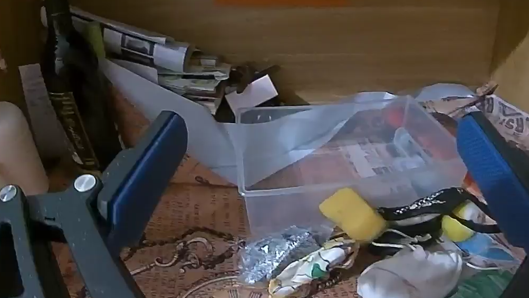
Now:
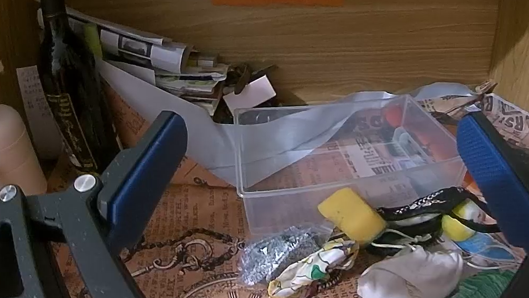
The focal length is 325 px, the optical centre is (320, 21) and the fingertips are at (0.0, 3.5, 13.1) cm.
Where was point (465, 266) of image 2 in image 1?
[465, 266]
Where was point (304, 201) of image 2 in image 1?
[305, 200]
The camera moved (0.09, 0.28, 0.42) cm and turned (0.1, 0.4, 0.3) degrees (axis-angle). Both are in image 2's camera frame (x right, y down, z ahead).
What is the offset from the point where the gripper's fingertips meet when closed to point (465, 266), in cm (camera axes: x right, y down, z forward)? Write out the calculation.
Match in image 1: (465, 266)
Lens distortion: too large to triangulate
Depth ≈ 22.7 cm
Right of the camera ≈ 14.3 cm
Down from the camera ≈ 24.0 cm
From the fingertips = (right, down, depth) - fingertips = (14.3, 24.0, 22.7) - (0.0, 3.5, 13.1) = (14.3, 20.5, 9.6) cm
Between the fingers? no
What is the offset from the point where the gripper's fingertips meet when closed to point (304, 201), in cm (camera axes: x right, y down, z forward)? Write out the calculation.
Match in image 1: (305, 200)
Lens distortion: too large to triangulate
Depth ≈ 27.5 cm
Right of the camera ≈ -1.5 cm
Down from the camera ≈ 17.1 cm
From the fingertips = (right, down, depth) - fingertips = (-1.5, 17.1, 27.5) - (0.0, 3.5, 13.1) = (-1.5, 13.6, 14.4) cm
Between the fingers? no
